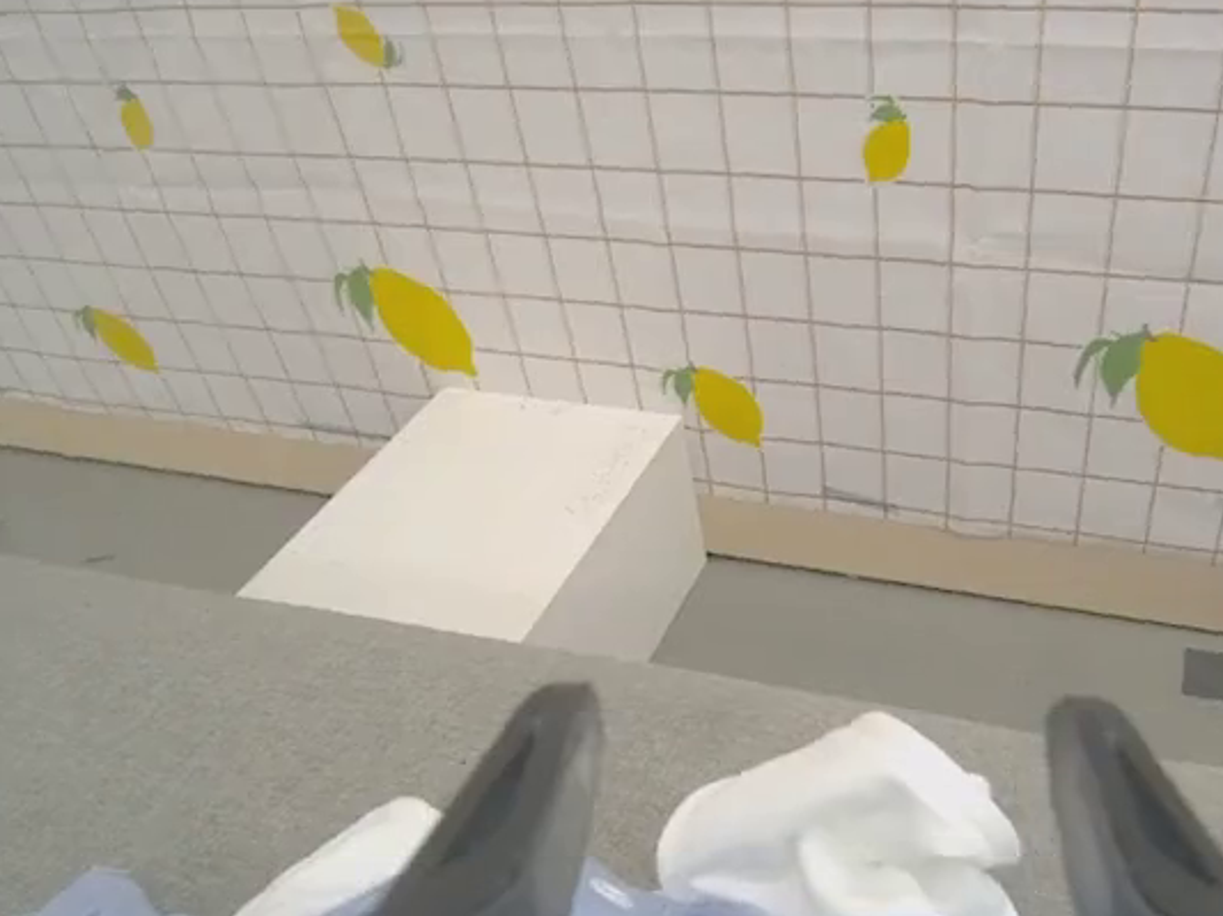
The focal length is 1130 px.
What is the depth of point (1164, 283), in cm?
69.0
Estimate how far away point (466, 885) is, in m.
0.08
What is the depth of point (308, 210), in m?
0.86
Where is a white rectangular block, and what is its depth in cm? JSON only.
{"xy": [483, 517], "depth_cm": 80.8}
